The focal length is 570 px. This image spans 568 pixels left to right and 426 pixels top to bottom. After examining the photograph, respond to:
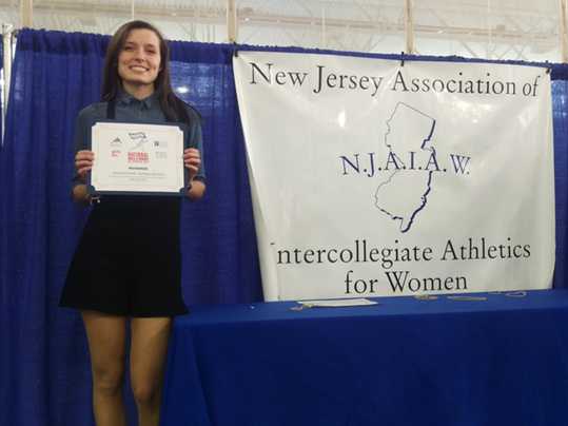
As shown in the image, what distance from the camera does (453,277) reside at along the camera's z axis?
8.48 ft

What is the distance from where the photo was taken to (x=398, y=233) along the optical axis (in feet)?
8.36

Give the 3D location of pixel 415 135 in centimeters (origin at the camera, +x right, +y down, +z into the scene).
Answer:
(60, -35, 258)

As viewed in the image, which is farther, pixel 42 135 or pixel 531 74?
pixel 531 74

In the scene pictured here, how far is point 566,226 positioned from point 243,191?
1.58 meters

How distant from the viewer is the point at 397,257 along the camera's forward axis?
2543mm

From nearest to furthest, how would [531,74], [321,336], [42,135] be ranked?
[321,336] < [42,135] < [531,74]

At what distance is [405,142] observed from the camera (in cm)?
256

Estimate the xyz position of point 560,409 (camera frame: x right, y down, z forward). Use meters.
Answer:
(0.90, 0.64, 1.82)

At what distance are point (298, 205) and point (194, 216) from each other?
1.45 ft

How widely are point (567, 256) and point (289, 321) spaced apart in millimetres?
1719

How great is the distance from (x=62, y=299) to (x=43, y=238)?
625 millimetres

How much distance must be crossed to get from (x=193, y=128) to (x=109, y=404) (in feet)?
2.96

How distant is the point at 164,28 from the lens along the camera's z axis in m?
2.48

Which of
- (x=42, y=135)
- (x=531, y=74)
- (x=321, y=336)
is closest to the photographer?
(x=321, y=336)

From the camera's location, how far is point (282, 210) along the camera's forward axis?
2438mm

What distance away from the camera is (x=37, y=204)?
2.26 m

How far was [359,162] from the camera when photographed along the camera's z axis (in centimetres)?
252

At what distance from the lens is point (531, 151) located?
8.78 ft

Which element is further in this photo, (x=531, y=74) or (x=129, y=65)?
(x=531, y=74)

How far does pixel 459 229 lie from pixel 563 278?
625 millimetres

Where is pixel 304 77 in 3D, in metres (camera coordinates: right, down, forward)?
(0.09, -0.59, 2.49)
